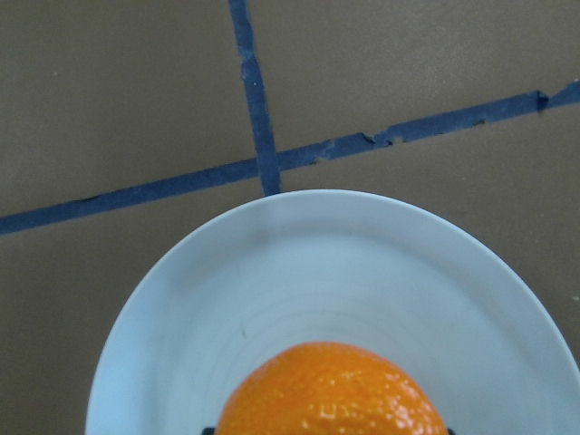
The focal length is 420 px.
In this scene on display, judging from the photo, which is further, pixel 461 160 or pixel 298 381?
pixel 461 160

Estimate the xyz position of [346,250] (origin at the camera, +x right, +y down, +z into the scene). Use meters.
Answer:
(0.025, 0.015, 0.182)

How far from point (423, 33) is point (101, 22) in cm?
18.2

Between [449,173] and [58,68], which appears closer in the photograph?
[449,173]

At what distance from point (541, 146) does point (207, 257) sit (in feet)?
0.512

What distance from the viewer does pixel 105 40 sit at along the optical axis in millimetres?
240

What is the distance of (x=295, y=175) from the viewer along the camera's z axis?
0.202 m

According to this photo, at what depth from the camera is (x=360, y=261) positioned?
0.181m

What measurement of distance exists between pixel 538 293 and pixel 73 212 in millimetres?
224

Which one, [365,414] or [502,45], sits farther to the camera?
[502,45]

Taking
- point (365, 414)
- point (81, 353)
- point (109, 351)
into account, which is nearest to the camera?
point (365, 414)

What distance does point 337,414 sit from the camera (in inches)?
5.17

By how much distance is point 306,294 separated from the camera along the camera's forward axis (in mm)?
183

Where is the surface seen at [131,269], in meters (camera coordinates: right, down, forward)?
(-0.079, 0.027, 0.207)

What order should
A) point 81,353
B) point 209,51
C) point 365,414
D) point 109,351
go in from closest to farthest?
point 365,414
point 109,351
point 81,353
point 209,51

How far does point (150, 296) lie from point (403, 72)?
0.159 metres

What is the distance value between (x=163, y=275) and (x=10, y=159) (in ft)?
0.416

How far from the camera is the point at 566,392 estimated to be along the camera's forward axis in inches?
5.83

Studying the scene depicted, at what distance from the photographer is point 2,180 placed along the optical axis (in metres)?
0.232

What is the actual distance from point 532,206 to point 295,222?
10.2 centimetres

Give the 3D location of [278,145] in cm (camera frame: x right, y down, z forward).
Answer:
(-0.6, -3.5, 20.7)

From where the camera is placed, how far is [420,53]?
0.668ft

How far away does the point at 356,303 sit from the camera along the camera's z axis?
0.587ft
